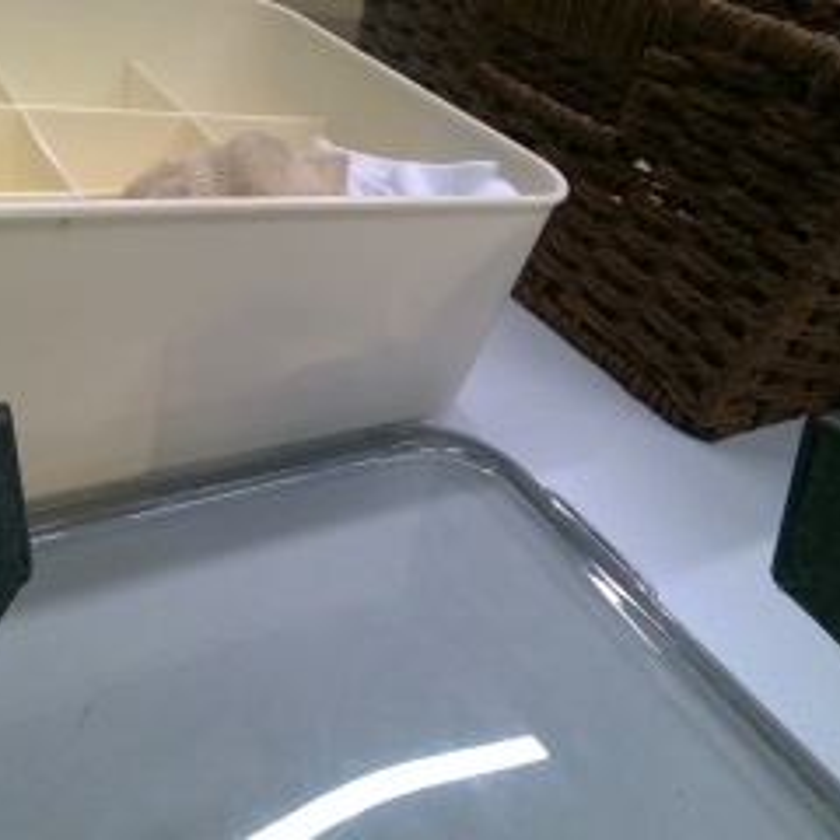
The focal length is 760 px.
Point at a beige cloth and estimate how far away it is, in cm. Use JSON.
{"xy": [253, 166], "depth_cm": 17.6}
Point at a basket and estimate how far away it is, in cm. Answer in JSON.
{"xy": [799, 253], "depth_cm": 22.0}
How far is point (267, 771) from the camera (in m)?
0.137
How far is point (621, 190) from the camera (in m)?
0.273
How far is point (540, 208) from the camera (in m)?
0.192
